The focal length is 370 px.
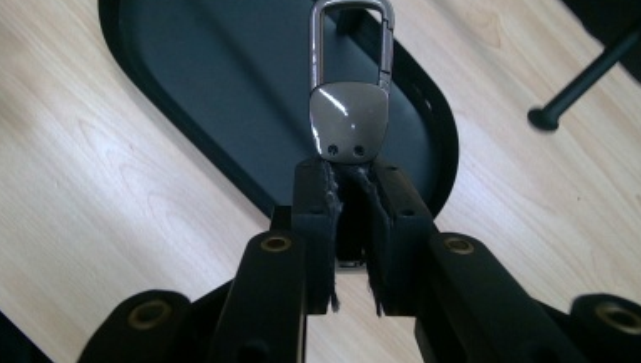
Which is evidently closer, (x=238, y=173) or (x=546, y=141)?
(x=238, y=173)

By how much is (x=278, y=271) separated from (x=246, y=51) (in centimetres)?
24.9

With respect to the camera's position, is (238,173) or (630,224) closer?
(238,173)

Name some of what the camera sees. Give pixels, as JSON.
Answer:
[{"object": "silver keychain clip", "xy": [350, 101]}]

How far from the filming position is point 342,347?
290 millimetres

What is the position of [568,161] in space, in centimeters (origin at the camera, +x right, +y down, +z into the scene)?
(20.5, -1.7, 30.2)

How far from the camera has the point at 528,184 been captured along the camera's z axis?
0.984 ft

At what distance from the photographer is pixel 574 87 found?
9.9 cm

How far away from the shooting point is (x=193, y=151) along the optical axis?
0.916 ft

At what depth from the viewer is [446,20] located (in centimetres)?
29.4

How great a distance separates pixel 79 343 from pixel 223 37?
259mm

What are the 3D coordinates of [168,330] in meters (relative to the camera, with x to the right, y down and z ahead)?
(-0.023, 0.022, 0.054)

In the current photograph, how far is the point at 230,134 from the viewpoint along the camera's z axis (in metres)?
0.280

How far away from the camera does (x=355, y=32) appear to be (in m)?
0.282

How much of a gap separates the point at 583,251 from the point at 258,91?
297mm

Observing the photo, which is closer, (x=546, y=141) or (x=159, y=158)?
(x=159, y=158)

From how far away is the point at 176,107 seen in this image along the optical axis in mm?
276

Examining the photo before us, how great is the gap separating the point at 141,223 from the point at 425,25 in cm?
27.4
